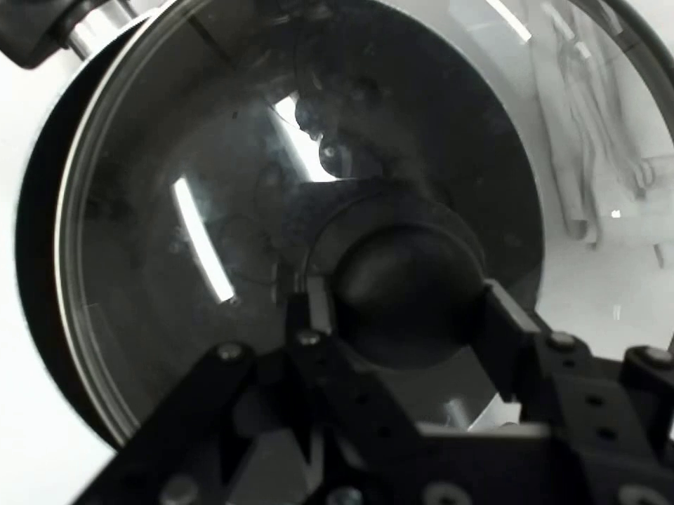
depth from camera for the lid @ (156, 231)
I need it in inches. 7.8
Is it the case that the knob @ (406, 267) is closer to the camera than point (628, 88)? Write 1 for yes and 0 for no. 1
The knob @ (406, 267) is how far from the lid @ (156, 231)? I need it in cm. 10.3
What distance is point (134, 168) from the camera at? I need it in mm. 197
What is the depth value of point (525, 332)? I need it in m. 0.137
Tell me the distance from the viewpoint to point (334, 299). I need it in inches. 6.1
